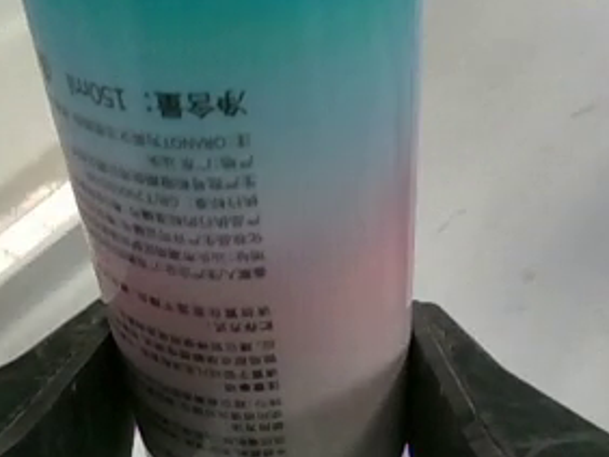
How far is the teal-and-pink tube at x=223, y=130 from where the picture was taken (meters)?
0.083
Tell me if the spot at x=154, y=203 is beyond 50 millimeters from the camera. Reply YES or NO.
YES
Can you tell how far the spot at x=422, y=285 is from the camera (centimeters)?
40.6
